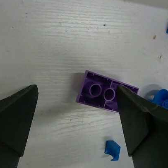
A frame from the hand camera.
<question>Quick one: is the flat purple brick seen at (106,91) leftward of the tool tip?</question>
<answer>No</answer>
